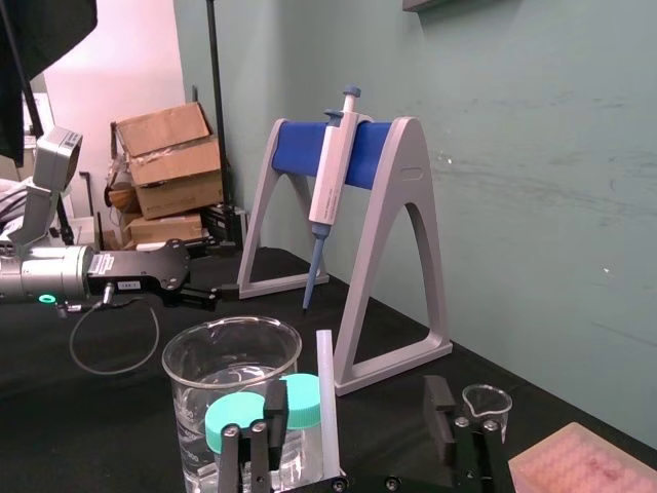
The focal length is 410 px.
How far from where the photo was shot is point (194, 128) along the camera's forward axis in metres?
1.760

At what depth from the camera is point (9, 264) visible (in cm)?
37.4

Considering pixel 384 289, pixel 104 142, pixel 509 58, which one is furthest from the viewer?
pixel 104 142

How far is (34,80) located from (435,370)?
2.514 meters

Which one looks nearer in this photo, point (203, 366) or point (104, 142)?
point (203, 366)

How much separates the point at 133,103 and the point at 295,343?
2.500 metres

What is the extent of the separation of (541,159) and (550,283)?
8.11 inches

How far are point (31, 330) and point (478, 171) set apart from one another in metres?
0.760

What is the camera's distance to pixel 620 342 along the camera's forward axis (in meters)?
0.598

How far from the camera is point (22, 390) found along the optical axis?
42.3cm

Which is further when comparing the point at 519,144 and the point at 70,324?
the point at 519,144

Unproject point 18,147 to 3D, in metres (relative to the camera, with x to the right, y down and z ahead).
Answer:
(-0.855, -0.288, 1.091)

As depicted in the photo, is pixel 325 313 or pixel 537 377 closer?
pixel 325 313

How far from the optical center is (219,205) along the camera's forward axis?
1.860 meters

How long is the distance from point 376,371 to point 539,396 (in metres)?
0.168

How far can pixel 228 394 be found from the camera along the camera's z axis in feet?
0.730

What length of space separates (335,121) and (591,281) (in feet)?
1.565

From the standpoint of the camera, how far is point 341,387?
410mm

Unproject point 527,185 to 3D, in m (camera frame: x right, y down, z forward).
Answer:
(0.327, -0.114, 0.677)

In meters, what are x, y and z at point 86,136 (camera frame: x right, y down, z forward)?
(-1.378, -0.656, 2.246)

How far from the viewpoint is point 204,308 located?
413 mm

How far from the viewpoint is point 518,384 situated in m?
0.431

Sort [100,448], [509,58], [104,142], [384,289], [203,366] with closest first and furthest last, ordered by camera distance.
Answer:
[203,366] → [100,448] → [509,58] → [384,289] → [104,142]
